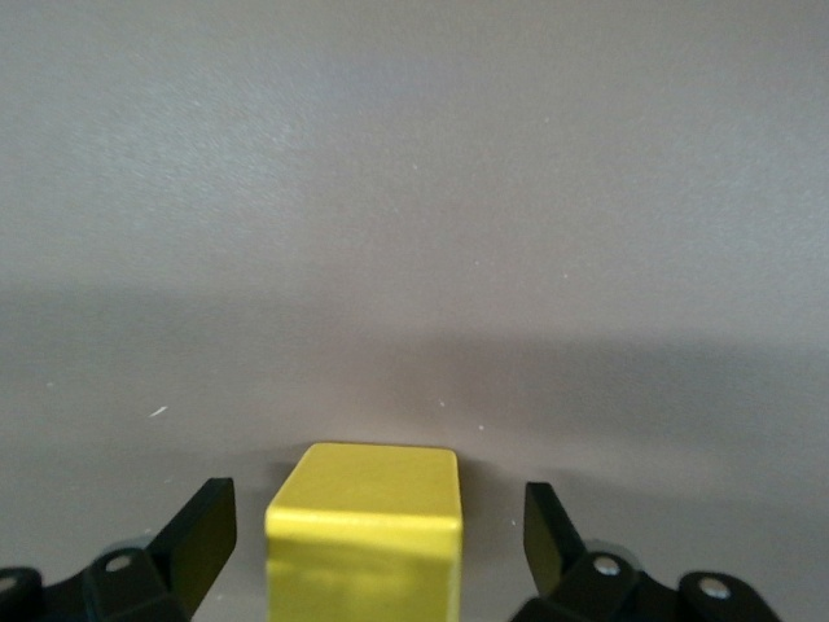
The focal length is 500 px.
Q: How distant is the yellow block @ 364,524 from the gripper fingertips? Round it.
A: 0.04 metres
